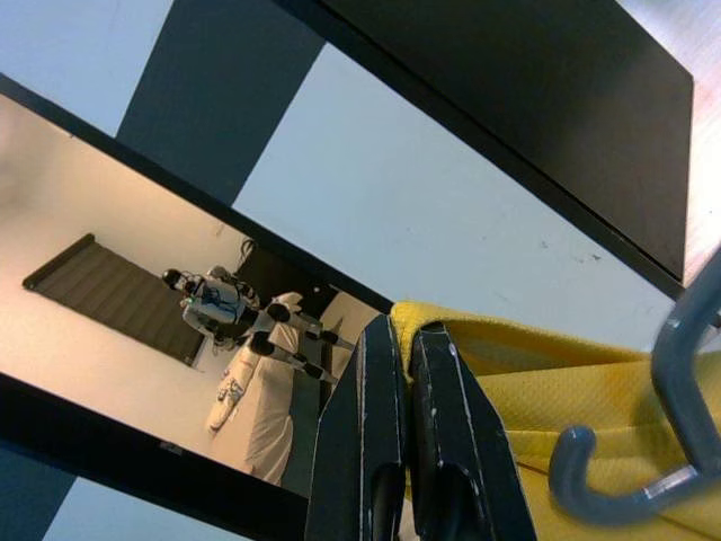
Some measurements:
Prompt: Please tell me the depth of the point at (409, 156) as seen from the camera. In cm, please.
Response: I'd estimate 88.7 cm.

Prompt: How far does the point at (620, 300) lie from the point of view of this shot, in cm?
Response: I'd say 100.9 cm.

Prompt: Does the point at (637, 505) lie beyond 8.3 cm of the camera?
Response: Yes

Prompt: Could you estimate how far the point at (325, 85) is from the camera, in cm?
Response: Looks like 82.3 cm.

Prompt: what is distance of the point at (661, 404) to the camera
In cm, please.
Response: It's 11.7 cm away.

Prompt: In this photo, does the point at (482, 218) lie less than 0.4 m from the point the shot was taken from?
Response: No

